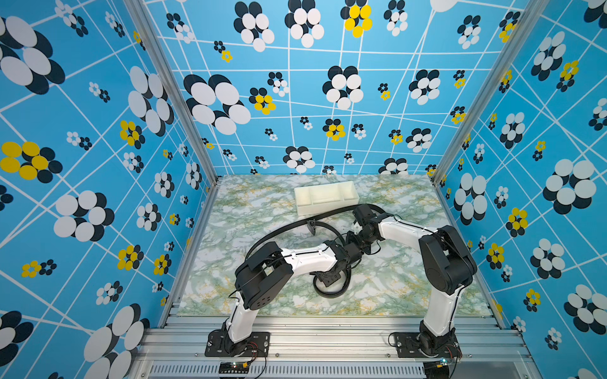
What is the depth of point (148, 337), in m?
0.79
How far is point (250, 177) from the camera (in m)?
1.24
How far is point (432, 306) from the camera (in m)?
0.61
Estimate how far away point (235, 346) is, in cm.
63.6
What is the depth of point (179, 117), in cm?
95.6
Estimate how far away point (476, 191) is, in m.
0.98
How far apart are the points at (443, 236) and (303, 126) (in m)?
0.73
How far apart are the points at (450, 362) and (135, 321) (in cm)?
98.6
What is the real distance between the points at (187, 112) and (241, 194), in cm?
42.2
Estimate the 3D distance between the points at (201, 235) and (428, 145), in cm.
112.8
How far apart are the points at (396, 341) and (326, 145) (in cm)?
83.4
